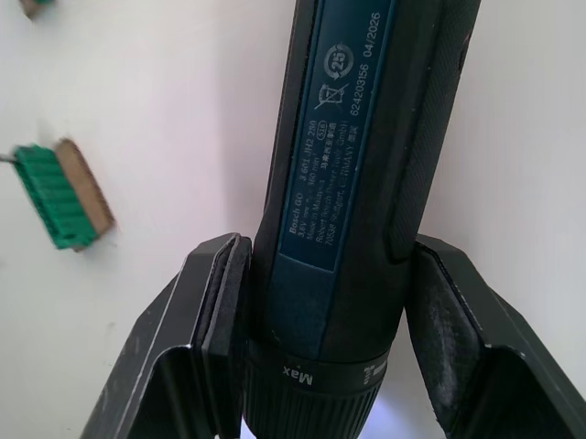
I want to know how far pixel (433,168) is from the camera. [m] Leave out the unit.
0.073
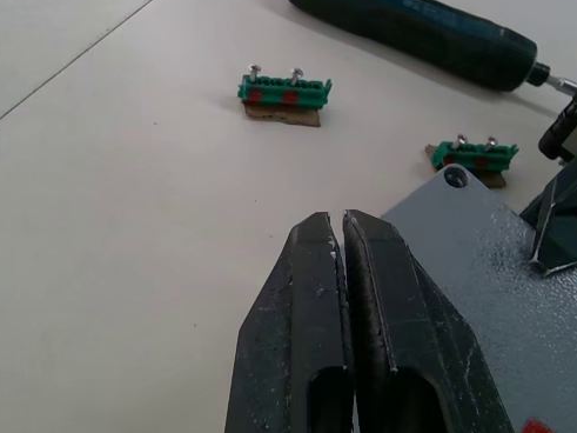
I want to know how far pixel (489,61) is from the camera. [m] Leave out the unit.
0.296
